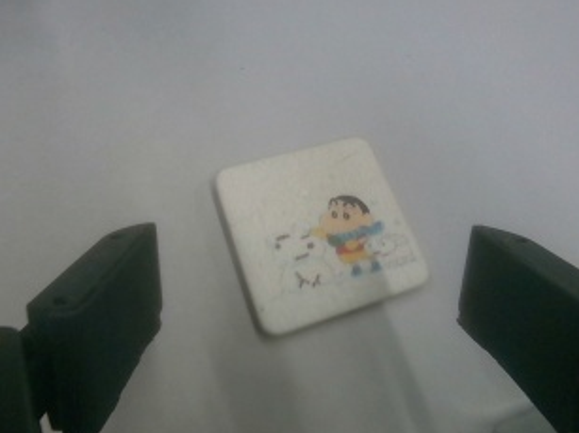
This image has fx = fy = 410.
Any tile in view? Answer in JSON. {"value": true}
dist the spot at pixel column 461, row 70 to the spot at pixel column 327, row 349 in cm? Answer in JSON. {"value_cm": 13.2}
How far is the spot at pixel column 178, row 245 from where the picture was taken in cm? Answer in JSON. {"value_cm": 13.5}
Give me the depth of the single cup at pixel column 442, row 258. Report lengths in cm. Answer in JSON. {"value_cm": null}
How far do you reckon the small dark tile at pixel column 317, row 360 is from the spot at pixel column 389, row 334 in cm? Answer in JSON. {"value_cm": null}
